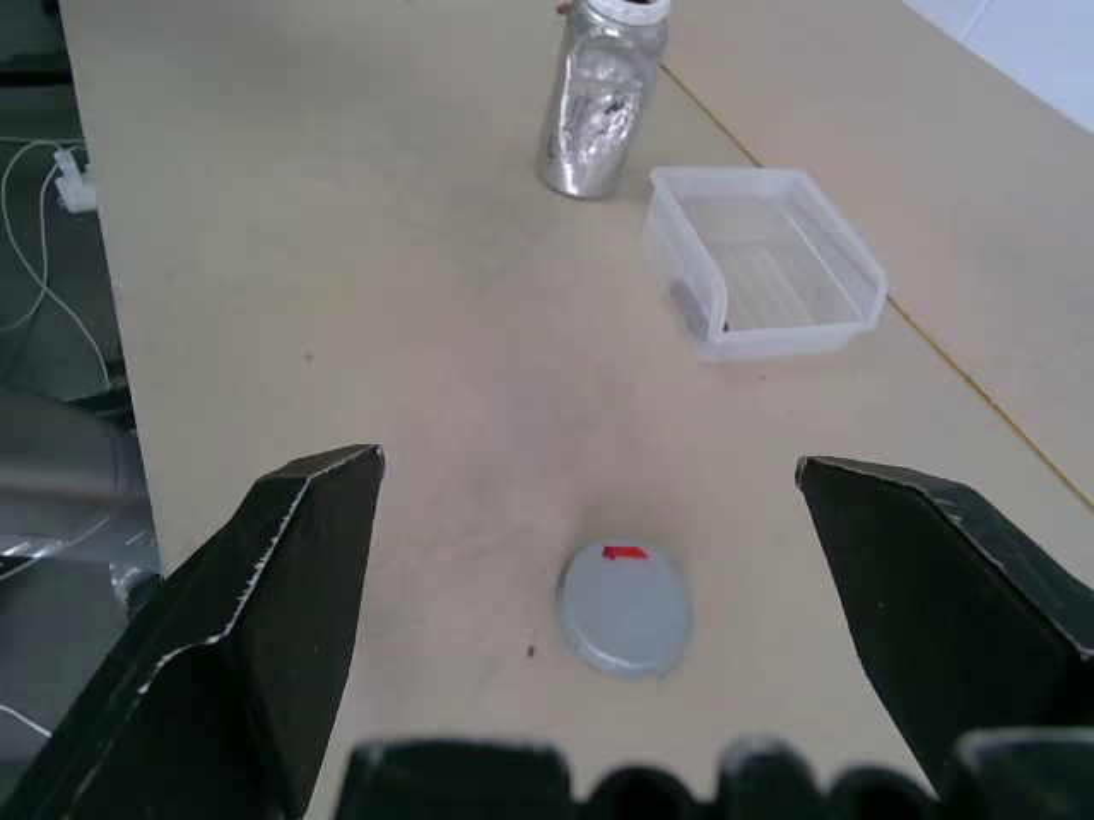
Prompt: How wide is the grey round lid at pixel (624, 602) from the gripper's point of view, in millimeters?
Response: 48 millimeters or so.

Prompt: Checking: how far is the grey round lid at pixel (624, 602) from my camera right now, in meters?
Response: Roughly 0.23 meters from the viewpoint.

